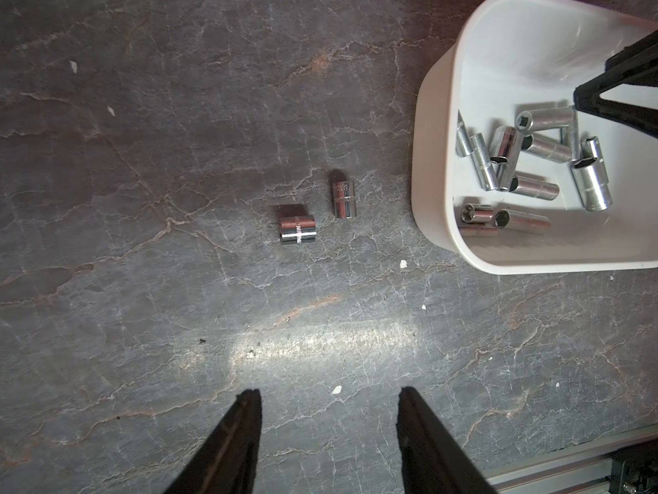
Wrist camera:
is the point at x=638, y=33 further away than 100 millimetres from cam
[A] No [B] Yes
B
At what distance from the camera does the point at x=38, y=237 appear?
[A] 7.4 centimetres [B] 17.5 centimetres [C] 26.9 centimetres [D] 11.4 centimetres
B
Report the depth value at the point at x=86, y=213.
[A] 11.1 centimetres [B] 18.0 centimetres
B
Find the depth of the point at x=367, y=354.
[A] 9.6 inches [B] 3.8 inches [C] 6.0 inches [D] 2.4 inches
A
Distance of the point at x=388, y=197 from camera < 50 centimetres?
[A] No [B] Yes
B
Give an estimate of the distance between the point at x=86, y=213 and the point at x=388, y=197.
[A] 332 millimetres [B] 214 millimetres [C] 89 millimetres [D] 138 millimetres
B
